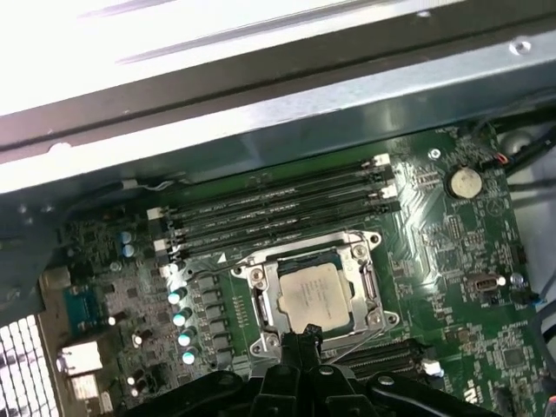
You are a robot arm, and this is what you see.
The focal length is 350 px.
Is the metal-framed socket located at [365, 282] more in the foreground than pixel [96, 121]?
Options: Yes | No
No
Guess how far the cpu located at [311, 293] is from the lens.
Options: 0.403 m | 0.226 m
0.226 m
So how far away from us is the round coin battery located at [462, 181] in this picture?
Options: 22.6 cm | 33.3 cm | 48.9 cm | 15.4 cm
22.6 cm
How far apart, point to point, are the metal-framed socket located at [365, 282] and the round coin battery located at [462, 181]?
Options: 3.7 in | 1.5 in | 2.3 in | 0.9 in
3.7 in
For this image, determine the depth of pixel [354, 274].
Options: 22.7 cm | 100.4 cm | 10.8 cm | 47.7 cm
22.7 cm
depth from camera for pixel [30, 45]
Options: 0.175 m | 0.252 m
0.252 m
